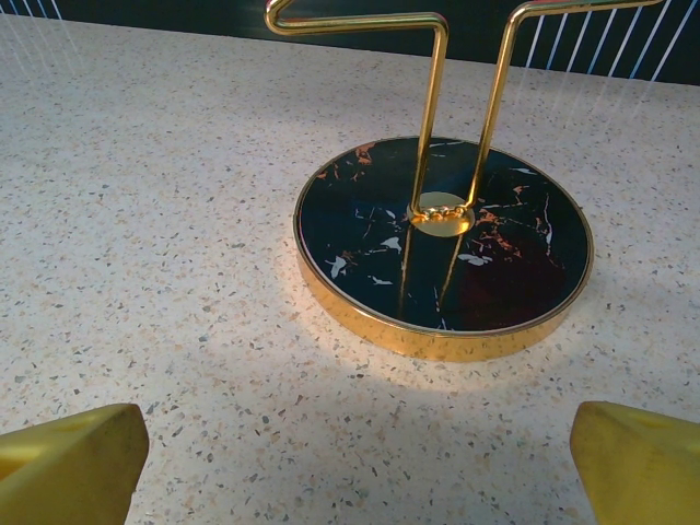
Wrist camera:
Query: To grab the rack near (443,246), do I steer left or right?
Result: right
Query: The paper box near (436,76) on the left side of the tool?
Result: I don't see the paper box anywhere in the frame.
